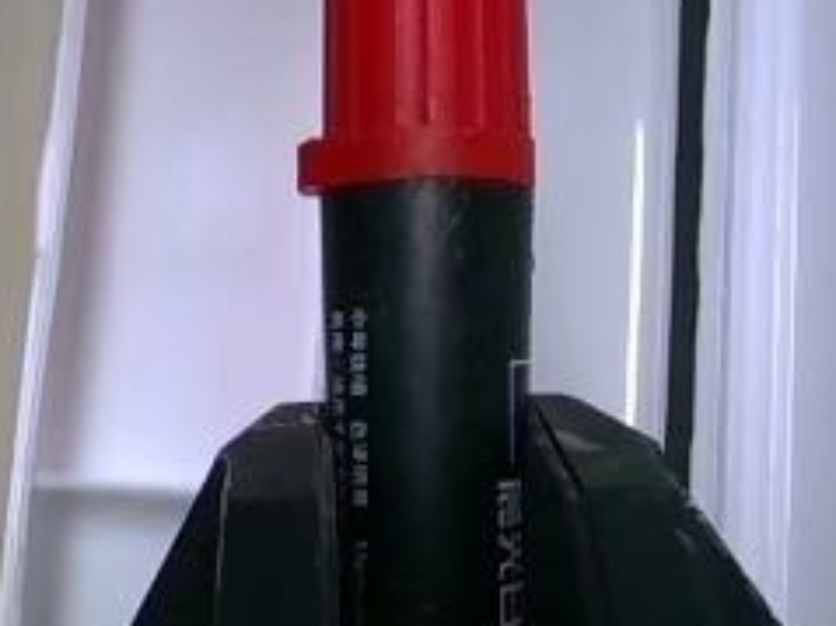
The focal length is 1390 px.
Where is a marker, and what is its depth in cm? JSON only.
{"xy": [421, 162], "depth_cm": 10.8}
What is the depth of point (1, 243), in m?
0.18
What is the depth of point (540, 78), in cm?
19.1
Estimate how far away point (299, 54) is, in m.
0.19
